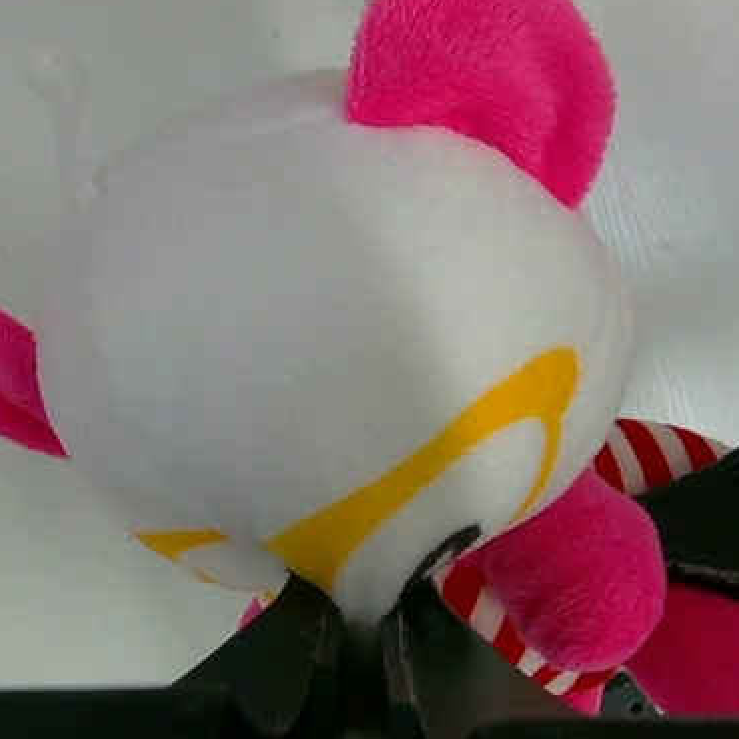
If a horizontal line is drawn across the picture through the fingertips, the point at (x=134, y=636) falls below it.
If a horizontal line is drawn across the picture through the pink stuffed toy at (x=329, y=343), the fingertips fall below it.
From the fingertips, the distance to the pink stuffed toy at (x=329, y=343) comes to 6.2 cm.
